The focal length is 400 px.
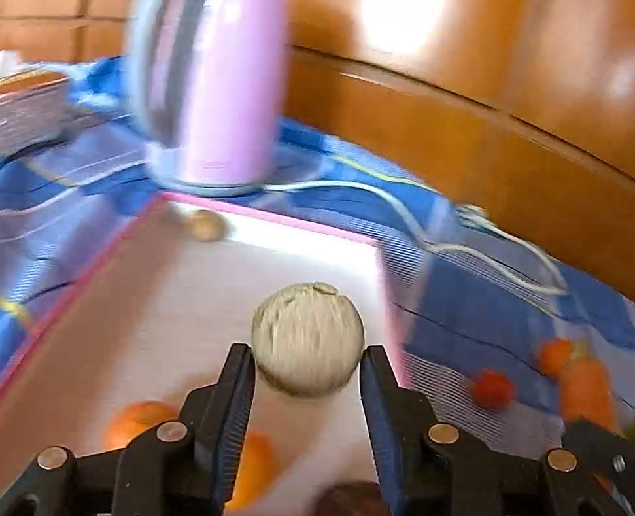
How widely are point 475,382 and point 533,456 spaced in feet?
0.228

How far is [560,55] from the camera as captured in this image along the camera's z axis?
409mm

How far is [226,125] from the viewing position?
1.198ft

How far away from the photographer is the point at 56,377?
6.72 inches

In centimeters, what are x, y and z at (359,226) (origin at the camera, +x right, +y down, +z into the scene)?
(4.3, -3.2, 41.2)

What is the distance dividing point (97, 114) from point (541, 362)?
0.660 m

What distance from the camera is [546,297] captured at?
1.346ft

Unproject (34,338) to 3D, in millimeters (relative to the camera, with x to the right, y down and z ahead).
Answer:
(-139, 41, 160)

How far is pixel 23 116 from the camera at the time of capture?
0.365m

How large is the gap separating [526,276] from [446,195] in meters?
0.174

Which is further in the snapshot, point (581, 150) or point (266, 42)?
point (581, 150)

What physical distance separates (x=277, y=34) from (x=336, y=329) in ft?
1.126

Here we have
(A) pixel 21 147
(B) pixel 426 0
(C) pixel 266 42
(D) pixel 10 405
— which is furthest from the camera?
(B) pixel 426 0

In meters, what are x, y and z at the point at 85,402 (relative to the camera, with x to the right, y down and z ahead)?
(-0.116, 0.074, 0.169)

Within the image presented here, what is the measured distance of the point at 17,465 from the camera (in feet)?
0.409

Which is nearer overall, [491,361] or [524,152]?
[491,361]

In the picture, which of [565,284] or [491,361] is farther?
[565,284]

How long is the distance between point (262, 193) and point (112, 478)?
0.381 meters

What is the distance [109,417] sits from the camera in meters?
0.167

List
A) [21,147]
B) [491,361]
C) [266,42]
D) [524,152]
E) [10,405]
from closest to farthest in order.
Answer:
[10,405] → [491,361] → [266,42] → [21,147] → [524,152]

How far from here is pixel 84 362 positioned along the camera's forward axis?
0.617 feet

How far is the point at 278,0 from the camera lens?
1.093 ft

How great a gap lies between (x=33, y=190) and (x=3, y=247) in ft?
0.400
